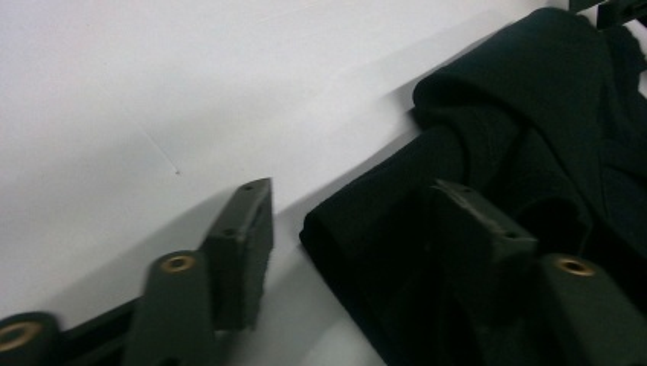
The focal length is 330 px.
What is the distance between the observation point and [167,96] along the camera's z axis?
0.397ft

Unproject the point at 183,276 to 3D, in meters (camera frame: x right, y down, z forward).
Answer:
(-0.025, 0.017, 0.059)

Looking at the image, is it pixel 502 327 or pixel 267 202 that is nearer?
pixel 502 327

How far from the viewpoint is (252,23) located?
0.512ft

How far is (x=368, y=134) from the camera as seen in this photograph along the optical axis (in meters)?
0.15

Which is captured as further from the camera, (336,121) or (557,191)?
(336,121)

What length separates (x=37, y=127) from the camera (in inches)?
3.91

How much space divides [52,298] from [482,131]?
0.14 m

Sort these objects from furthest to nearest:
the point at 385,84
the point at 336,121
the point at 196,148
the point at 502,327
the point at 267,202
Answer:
the point at 385,84 → the point at 336,121 → the point at 196,148 → the point at 267,202 → the point at 502,327

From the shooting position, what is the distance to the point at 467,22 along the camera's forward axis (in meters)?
0.24

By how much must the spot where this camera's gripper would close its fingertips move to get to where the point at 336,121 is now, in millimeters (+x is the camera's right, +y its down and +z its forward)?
(-4, -35, 34)

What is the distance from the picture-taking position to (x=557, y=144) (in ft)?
0.42

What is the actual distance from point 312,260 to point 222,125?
6.0 cm

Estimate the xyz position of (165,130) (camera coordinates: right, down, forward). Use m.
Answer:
(-0.055, -0.018, 0.115)

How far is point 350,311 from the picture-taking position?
0.11 meters

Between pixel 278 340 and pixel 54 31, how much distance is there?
0.13 metres

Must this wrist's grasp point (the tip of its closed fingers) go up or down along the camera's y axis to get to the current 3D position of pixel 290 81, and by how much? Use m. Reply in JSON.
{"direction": "up", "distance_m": 0.053}

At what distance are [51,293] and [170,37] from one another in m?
0.10

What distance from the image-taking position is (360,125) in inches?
5.97

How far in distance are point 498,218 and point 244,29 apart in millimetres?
134

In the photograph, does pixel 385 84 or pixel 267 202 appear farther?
pixel 385 84

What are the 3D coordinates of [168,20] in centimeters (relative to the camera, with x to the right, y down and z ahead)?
(-6.5, -6.8, 13.8)

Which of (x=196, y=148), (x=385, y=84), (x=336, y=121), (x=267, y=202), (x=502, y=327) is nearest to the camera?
(x=502, y=327)

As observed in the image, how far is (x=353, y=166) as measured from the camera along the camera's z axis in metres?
0.14

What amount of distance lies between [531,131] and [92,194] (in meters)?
0.15

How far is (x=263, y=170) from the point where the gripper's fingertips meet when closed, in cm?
3.5

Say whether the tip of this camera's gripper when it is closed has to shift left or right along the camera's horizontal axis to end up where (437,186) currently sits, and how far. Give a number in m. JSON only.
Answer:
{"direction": "right", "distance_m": 0.023}
